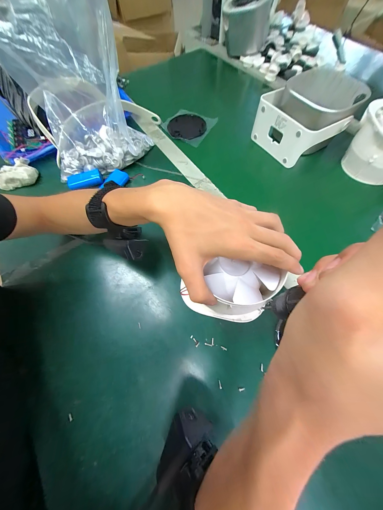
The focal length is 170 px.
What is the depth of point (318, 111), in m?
0.343
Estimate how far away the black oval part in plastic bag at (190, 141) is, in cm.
47.2
